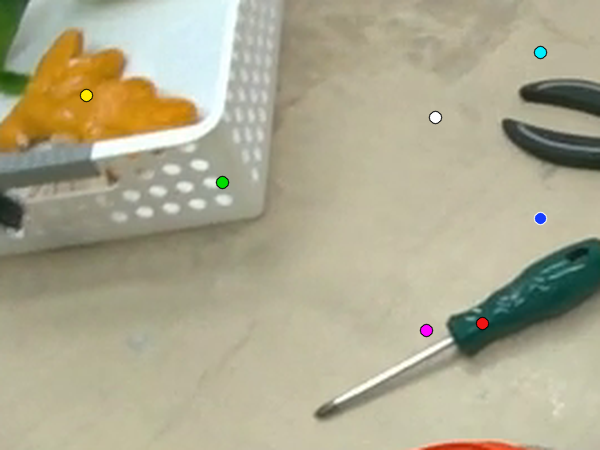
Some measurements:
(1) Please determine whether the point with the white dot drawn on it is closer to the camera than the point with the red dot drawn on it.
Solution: no
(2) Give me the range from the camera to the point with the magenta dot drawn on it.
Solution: 485 millimeters
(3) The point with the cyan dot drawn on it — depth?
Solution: 577 millimeters
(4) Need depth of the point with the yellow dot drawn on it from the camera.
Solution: 635 millimeters
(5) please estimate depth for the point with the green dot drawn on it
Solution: 537 millimeters
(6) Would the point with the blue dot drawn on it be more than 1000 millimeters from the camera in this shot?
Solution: no
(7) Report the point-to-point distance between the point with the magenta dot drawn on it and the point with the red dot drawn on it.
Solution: 37 millimeters
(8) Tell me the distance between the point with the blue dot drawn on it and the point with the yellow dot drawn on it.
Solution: 290 millimeters
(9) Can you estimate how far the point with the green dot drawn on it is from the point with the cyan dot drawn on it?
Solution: 203 millimeters
